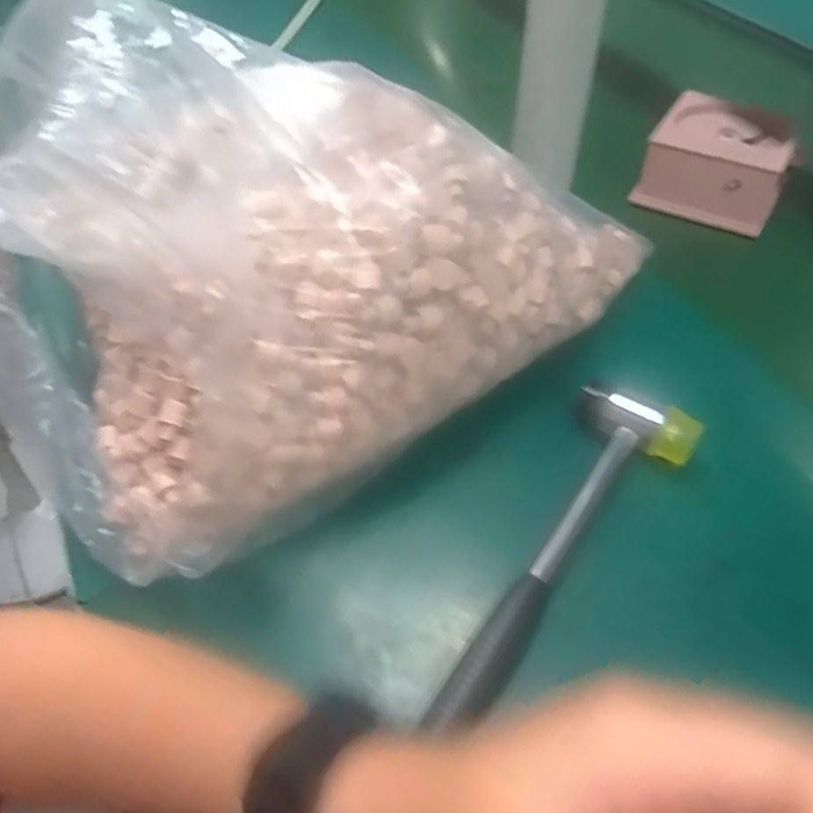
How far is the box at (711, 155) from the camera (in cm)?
57.6
